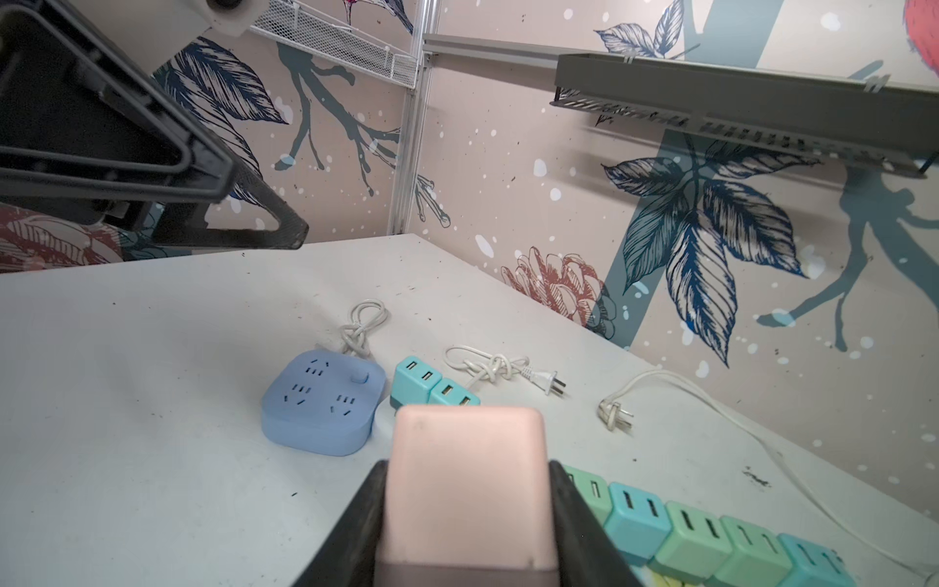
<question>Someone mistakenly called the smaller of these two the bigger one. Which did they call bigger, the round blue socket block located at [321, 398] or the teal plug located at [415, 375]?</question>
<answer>the teal plug</answer>
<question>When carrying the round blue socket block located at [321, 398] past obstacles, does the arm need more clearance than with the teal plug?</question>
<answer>yes</answer>
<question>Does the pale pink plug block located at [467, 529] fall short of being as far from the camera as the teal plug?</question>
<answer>yes</answer>
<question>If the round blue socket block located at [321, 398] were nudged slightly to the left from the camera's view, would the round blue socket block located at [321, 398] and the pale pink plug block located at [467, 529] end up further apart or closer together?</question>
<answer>further apart</answer>
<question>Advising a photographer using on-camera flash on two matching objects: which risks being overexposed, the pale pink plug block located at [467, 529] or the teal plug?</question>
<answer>the pale pink plug block</answer>
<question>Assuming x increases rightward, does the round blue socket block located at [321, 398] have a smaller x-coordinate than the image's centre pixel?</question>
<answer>yes</answer>
